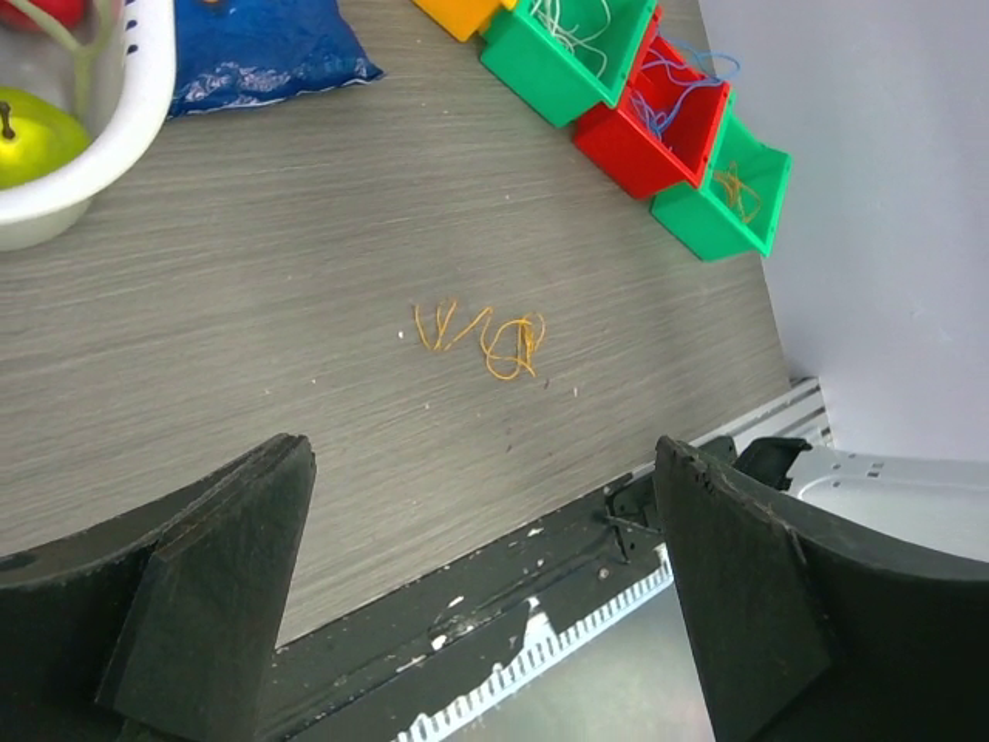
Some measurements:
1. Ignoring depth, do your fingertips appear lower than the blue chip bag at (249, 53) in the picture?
yes
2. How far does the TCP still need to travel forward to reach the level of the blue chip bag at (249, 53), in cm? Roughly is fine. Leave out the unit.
36
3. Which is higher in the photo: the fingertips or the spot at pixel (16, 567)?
the fingertips
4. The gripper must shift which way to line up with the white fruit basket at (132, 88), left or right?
left
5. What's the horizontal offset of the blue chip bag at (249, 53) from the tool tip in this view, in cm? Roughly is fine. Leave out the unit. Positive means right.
-16
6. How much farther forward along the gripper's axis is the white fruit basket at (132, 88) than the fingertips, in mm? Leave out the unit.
192
